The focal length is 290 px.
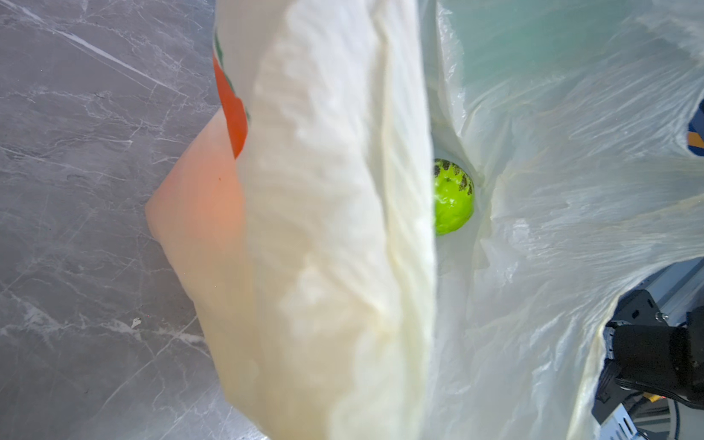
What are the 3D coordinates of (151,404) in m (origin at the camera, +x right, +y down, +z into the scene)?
(-0.157, 0.134, 0.211)

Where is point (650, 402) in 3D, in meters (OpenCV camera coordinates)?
(0.351, 0.202, 0.381)

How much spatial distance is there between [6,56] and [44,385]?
0.27 m

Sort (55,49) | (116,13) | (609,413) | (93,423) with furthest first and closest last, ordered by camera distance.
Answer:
(609,413) > (116,13) > (55,49) > (93,423)

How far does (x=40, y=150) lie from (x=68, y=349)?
16.1 centimetres

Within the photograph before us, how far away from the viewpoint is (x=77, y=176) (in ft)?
0.75

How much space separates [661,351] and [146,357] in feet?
1.60

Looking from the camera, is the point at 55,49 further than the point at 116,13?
No

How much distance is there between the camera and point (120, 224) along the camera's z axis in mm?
232

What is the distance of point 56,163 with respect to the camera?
22.6 cm

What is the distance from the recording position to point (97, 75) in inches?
10.03

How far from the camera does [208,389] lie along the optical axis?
0.744 feet

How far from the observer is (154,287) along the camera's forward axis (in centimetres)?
23.0

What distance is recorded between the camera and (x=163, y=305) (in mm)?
229

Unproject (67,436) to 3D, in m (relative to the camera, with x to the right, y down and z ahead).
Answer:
(-0.205, 0.146, 0.189)

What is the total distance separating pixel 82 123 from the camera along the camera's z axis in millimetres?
240

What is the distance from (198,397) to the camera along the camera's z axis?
0.732 feet

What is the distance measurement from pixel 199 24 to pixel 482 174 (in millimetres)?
336

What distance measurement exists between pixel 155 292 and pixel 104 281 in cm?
4.0

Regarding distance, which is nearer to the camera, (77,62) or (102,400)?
(102,400)

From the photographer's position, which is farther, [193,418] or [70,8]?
[70,8]

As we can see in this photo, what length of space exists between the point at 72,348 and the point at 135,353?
4.4 cm

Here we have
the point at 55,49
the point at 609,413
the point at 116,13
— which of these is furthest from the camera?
the point at 609,413
